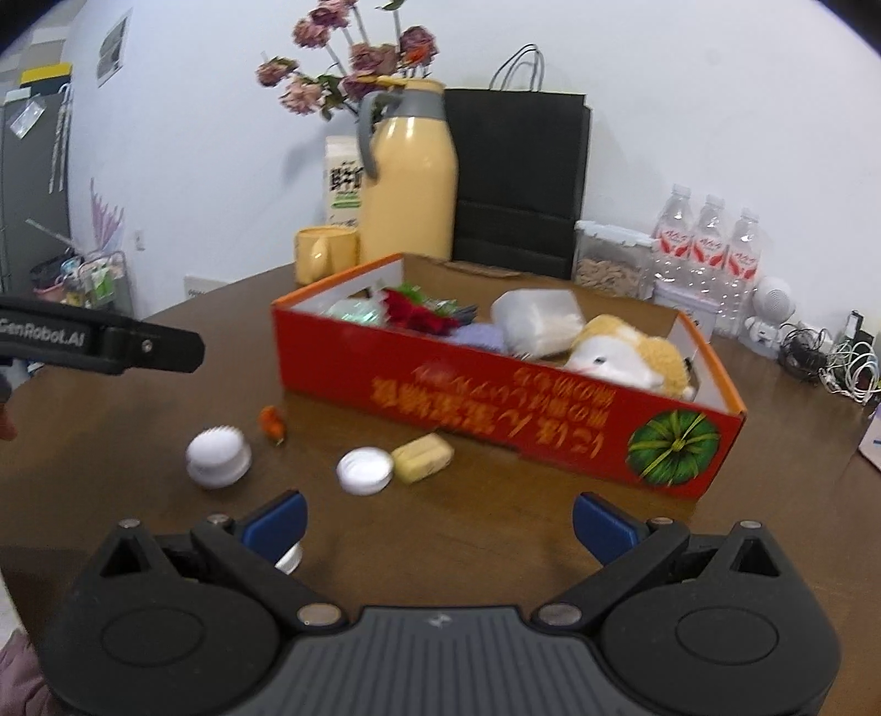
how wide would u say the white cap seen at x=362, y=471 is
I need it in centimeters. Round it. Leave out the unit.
3
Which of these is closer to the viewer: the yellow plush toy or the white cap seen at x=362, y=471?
white cap
